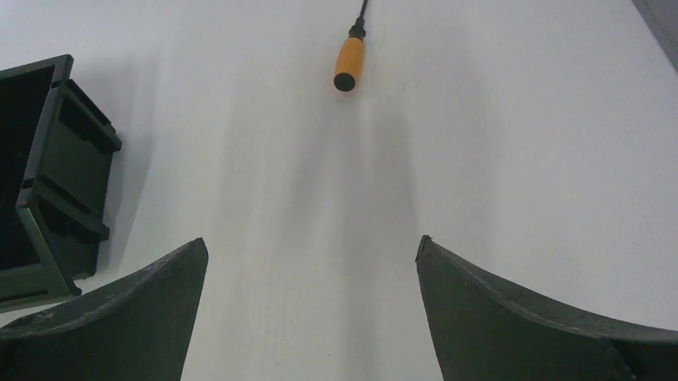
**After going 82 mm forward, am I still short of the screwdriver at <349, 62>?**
Yep

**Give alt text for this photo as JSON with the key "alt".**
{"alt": "A gripper above a pale table with an orange-handled tool and a dark bin"}

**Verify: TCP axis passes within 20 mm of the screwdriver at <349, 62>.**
Nope

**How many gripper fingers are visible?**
Two fingers

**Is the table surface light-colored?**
Yes, it is.

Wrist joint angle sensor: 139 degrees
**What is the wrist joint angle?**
The wrist joint angle is 139 degrees.

